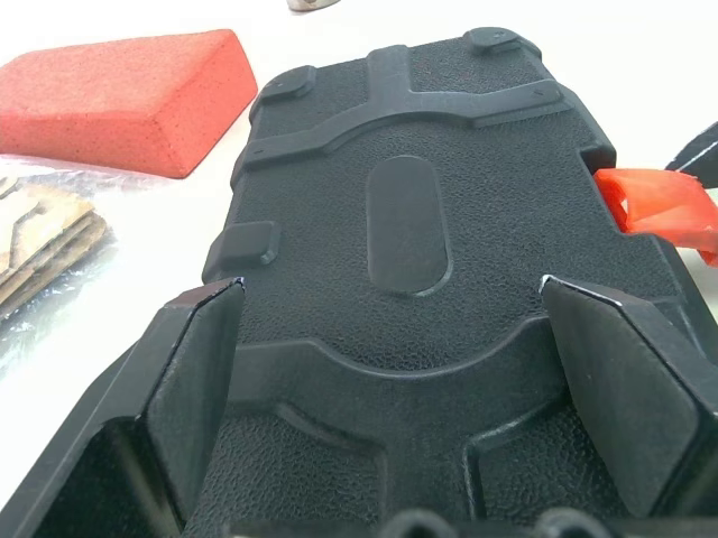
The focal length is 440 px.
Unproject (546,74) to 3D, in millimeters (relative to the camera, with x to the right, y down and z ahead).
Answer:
(73, -77, 173)

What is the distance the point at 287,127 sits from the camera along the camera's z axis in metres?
0.191

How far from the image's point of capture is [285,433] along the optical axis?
0.099 metres

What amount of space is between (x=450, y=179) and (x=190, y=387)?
0.333 feet

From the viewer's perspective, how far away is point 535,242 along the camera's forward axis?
117 mm

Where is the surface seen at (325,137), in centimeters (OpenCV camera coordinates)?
(-1.3, -5.1, 17.0)

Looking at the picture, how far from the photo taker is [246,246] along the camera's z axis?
0.139 metres

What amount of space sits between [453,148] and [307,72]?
0.102 m

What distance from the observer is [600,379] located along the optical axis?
0.249ft

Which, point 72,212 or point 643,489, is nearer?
point 643,489

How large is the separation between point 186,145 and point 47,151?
107mm

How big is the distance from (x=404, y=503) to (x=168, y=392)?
1.96 inches

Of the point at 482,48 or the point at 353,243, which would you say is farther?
the point at 482,48

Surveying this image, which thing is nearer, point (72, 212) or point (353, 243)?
point (353, 243)

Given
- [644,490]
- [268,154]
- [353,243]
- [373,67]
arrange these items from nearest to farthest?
[644,490], [353,243], [268,154], [373,67]

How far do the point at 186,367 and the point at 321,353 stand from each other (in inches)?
1.68

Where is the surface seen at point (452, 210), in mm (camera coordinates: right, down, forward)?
(27, -18, 131)

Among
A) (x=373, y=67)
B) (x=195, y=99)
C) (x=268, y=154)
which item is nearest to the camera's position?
(x=268, y=154)

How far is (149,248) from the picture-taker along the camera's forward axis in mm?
234

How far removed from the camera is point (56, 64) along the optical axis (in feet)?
1.029

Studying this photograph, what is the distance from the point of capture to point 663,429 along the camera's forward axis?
2.45 inches

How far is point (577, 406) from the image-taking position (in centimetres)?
8.3

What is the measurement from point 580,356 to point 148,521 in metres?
0.076
